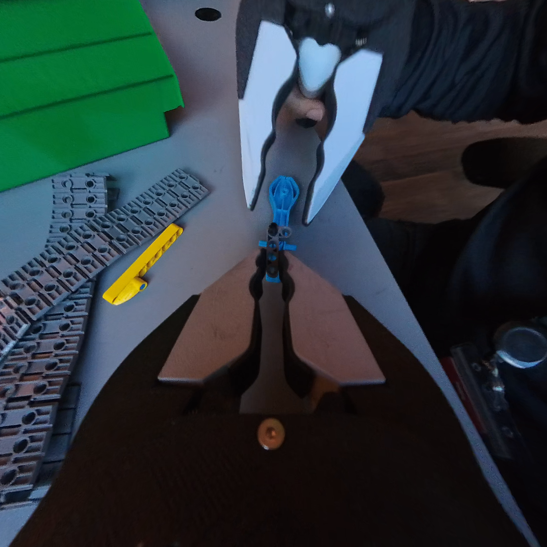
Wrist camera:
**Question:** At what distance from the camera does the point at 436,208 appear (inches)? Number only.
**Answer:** 43.2

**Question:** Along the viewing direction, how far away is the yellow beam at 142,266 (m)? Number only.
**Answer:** 0.163

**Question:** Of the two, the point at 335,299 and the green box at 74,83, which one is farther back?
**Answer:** green box at 74,83

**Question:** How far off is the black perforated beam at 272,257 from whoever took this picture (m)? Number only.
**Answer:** 0.140

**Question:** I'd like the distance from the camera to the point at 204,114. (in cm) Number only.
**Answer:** 23.8

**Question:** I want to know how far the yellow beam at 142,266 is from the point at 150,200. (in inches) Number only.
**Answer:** 2.3

